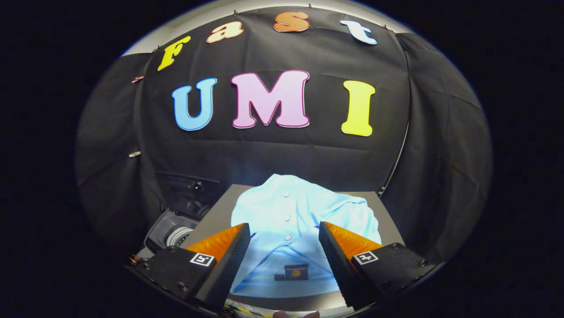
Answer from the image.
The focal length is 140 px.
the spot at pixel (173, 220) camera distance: 45.9 centimeters
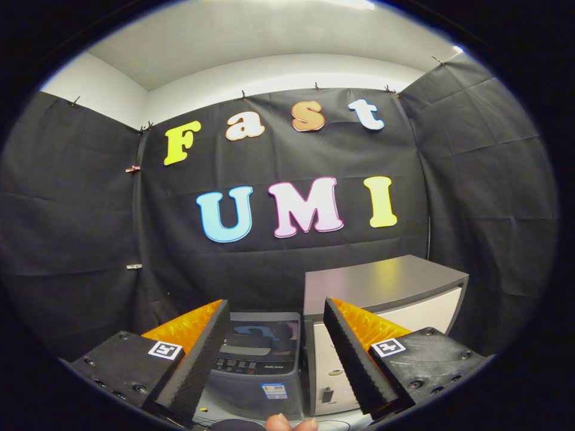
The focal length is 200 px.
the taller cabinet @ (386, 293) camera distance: 32.4 centimeters
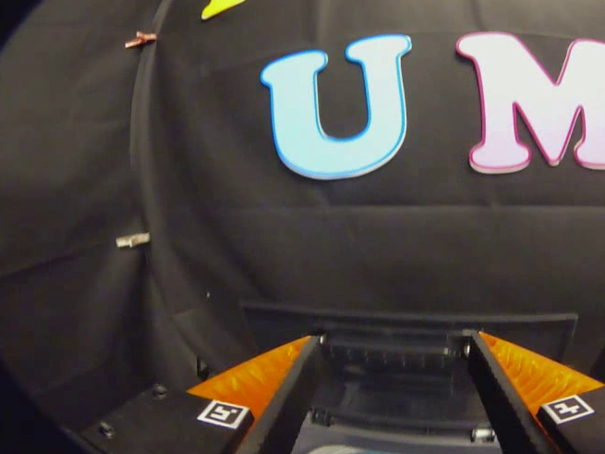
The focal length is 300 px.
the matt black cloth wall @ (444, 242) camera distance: 52.3 centimeters
